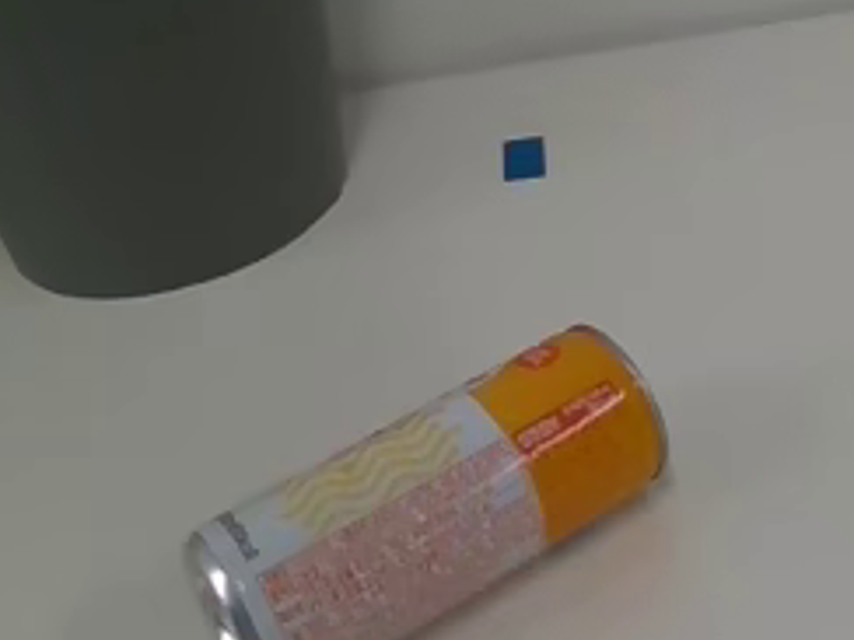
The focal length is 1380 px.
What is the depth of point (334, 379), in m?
0.497
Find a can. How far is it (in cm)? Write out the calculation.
Position in the image: (306, 585)
Opposite edges: (217, 631), (651, 397)
Span in the image = sqrt((651 - 217)**2 + (631 - 397)**2) = 493 px
Real span ~ 13.5 cm
Distance from the camera = focal length * real span / span in the image = 1380 * 13.5 / 493 = 37.8 cm
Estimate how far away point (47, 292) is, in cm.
58.4
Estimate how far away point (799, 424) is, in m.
0.437
